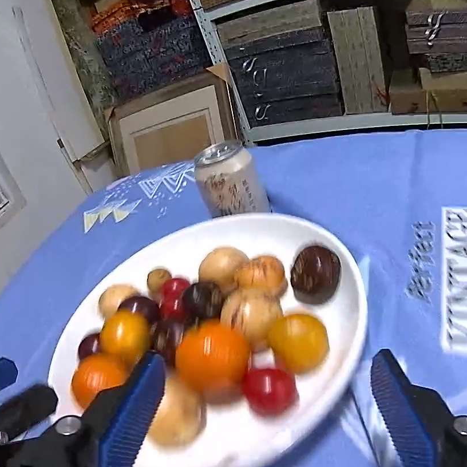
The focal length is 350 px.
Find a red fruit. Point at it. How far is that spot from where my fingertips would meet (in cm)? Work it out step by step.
Where the fingertips would meet: pixel (272, 361), depth ≈ 12.9 cm
Red fruit: pixel (268, 388), depth ≈ 18.6 cm
Forward = object depth - fingertip depth = 18.6 - 12.9 = 5.7 cm
Right of the fingertips ≈ -0.2 cm
Down from the fingertips ≈ 3.2 cm
Total distance = √(forward² + right² + down²) = √(5.7² + (-0.2)² + 3.2²) = 6.5 cm
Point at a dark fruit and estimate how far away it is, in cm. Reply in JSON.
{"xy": [202, 298], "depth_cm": 25.2}
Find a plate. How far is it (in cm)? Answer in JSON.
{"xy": [237, 443], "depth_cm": 18.9}
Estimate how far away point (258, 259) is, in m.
0.271
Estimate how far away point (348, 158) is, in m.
0.428
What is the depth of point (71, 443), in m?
0.064
